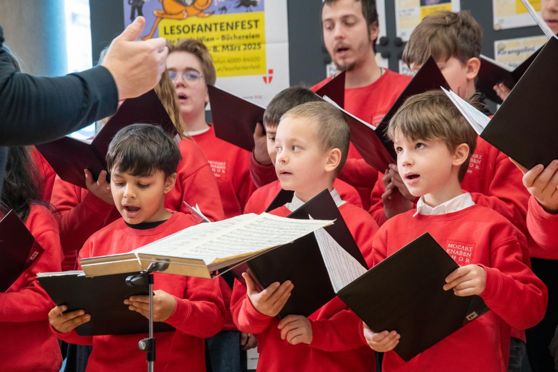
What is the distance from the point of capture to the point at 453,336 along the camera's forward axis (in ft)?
11.1

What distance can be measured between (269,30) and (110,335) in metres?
3.87

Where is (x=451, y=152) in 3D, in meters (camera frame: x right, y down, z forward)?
(0.51, -0.10, 3.70)

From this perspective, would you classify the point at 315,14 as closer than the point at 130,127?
No

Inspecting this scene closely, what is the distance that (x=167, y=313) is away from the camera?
3.72 m

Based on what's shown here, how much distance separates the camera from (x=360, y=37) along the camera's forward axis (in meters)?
6.11

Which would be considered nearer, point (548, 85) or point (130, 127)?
point (548, 85)

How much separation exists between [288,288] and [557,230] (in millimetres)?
722

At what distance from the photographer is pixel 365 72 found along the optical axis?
6.07 m

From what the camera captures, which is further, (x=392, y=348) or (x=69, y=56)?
(x=69, y=56)

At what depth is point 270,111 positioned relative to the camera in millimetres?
4914

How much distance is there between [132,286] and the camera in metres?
3.04

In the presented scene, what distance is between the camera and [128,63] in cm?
308

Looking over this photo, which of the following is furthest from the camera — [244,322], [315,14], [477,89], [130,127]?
[315,14]

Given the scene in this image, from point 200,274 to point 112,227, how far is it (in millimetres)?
2010

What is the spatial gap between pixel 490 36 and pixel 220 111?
2198 mm

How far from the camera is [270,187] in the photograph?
502cm

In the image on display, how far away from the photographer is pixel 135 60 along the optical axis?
3.10 meters

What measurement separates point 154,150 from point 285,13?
344 centimetres

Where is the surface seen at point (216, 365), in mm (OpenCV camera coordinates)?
(-240, 696, 4836)

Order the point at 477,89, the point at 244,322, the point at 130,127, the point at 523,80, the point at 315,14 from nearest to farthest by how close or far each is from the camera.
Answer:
the point at 523,80
the point at 244,322
the point at 130,127
the point at 477,89
the point at 315,14

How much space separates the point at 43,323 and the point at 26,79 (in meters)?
1.95

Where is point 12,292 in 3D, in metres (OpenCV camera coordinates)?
(-0.92, 0.37, 4.32)
